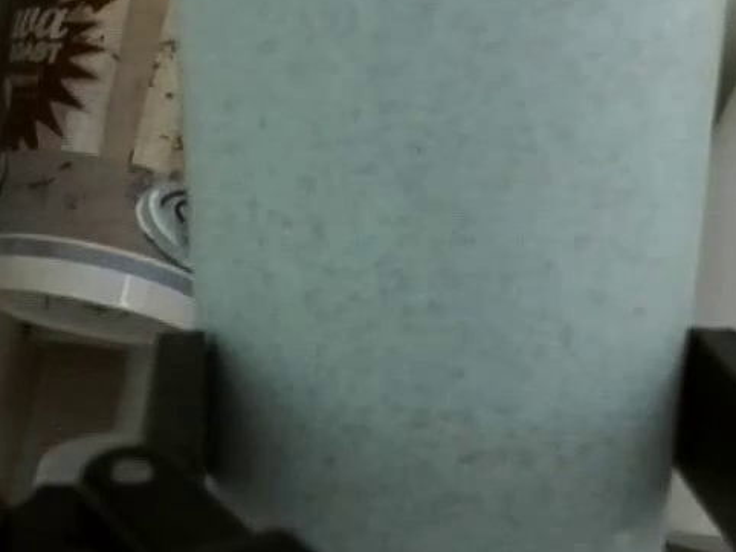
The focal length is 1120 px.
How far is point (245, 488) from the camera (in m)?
0.156
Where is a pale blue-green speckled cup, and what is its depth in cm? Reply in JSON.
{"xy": [452, 6], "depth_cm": 13.9}
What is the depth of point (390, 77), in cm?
14.1
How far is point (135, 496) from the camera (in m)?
0.117
